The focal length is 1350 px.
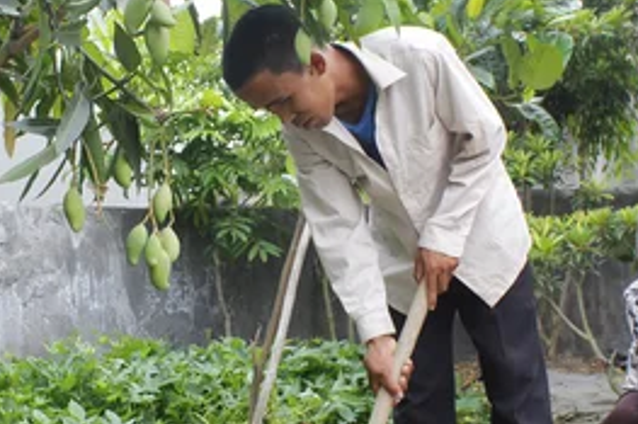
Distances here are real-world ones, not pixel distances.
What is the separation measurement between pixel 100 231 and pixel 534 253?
222 centimetres

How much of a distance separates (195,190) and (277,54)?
5.18 meters

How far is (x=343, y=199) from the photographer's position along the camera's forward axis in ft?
10.6

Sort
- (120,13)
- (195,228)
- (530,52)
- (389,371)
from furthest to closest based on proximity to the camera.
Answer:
(195,228) → (530,52) → (389,371) → (120,13)

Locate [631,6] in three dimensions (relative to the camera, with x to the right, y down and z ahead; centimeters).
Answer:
(167, -111, 753)

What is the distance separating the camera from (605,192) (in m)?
8.16

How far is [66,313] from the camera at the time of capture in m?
6.72

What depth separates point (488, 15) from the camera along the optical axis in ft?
12.8

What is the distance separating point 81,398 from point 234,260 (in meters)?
3.19

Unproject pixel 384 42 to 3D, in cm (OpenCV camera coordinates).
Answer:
(15, -38, 311)

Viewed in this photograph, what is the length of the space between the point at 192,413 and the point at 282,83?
8.56 feet

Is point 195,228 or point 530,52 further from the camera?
point 195,228

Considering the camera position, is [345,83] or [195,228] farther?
[195,228]

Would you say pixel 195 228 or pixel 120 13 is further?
pixel 195 228

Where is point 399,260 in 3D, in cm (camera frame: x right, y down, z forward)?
(19, 12, 335)

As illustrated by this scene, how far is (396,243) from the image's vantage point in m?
3.36

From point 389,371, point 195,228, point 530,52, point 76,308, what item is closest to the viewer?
point 389,371

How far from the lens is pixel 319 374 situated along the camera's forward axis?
6186 millimetres

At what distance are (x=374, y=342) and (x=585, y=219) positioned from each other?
12.8ft

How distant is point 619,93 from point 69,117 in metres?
5.72

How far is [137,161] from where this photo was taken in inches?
95.5

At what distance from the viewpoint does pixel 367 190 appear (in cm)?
326

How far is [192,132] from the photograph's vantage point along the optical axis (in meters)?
7.85
